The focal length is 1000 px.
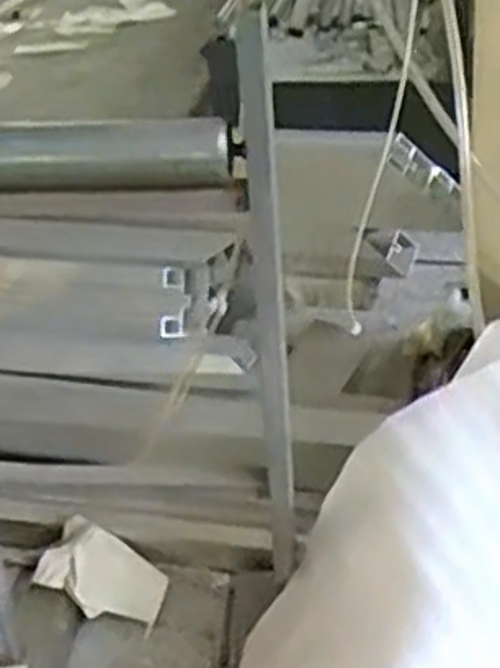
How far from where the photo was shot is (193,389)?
190.7 cm

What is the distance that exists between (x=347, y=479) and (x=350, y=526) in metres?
0.10

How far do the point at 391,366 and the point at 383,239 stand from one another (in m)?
0.32

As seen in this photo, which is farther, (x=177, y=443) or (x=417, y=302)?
(x=417, y=302)

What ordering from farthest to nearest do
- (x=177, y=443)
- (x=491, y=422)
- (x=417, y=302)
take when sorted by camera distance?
(x=417, y=302), (x=177, y=443), (x=491, y=422)

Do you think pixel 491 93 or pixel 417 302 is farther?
pixel 417 302

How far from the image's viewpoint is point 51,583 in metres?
1.79

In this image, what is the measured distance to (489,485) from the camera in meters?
1.29

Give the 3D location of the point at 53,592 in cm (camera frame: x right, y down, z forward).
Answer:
(-35.2, 46.2, 180.0)

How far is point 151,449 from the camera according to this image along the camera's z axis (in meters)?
1.82

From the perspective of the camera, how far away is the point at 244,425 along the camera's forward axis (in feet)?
6.26

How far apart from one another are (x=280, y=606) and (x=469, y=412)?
0.39 m

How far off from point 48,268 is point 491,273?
1182mm

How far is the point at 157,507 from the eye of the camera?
6.112ft

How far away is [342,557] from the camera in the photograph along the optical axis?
51.92 inches

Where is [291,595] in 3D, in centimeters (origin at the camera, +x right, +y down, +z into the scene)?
(5.9, 36.7, 141.0)

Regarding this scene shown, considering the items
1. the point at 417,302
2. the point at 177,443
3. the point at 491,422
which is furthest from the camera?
the point at 417,302

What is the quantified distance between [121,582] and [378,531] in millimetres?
674

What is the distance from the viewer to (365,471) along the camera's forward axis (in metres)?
1.39

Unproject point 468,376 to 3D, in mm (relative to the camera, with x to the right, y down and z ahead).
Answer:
(326, 63, 1482)

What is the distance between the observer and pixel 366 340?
223.6cm

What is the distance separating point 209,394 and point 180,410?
97mm
